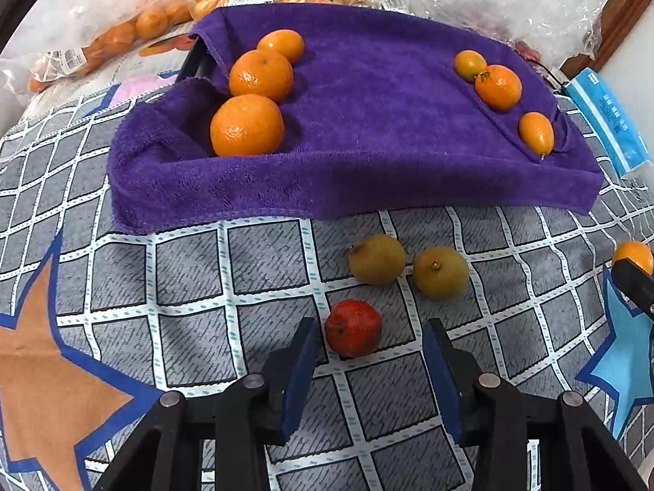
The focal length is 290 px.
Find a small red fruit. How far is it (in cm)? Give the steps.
Location: (353, 323)
Endpoints: (353, 299), (353, 357)
Size in pixels = 357 − 299 = 58 px
Real size ≈ 2.4 cm
Distance = focal length × real size ÷ size in pixels = 290 × 2.4 ÷ 58 = 12.0 cm
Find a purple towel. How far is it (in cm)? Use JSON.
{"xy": [384, 129], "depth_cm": 17.8}
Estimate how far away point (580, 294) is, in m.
0.171
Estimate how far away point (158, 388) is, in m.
0.090
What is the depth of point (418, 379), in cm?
12.3
